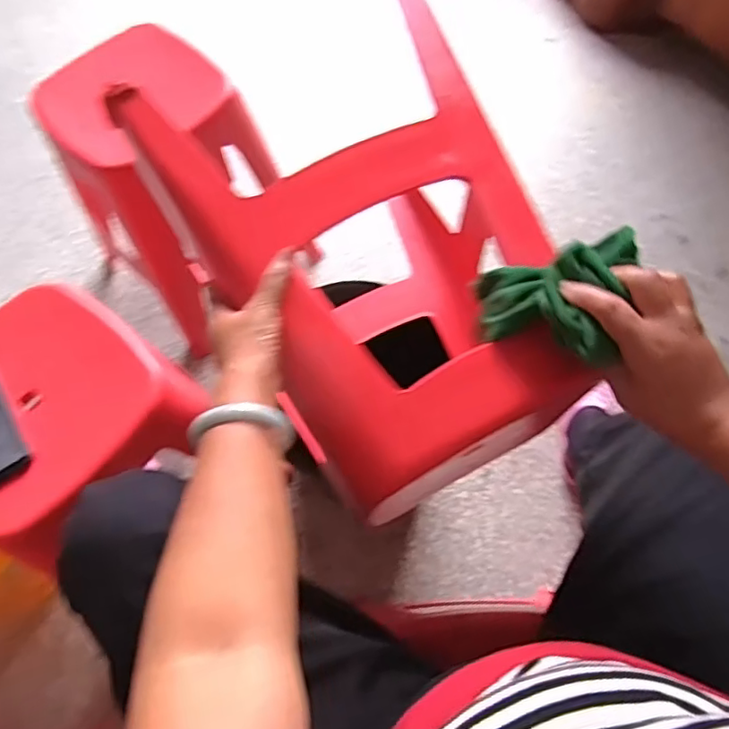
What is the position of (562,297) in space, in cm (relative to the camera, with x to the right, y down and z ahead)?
(15.9, -5.4, 47.3)

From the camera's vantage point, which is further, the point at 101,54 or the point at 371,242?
the point at 371,242

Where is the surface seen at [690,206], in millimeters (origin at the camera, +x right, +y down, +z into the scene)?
(737, -357, 1326)

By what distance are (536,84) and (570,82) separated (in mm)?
87

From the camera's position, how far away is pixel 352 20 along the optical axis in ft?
5.607

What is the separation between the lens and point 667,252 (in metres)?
1.337

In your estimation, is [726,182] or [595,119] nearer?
[726,182]

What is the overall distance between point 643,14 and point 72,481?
169.8 centimetres

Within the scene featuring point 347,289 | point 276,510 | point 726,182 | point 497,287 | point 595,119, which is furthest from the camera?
point 595,119

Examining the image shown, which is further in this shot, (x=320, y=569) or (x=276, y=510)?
(x=320, y=569)

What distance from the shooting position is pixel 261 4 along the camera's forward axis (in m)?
1.788

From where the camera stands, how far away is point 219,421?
43.4 centimetres

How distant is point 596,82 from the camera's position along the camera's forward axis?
1.475 metres

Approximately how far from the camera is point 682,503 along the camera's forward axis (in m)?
0.577

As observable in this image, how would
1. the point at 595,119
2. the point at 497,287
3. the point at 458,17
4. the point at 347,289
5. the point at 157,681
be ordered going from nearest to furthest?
the point at 157,681 < the point at 497,287 < the point at 347,289 < the point at 595,119 < the point at 458,17

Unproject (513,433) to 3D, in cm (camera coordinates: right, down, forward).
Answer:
(18.5, 8.6, 73.3)

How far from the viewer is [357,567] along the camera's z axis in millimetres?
1047

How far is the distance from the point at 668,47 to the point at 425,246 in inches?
44.58

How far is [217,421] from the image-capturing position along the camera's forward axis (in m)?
0.434

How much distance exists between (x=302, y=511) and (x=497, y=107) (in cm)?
116.4

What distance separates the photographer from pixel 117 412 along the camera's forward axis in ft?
2.367

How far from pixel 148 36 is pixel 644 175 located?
1113 millimetres

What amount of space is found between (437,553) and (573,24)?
1468 millimetres
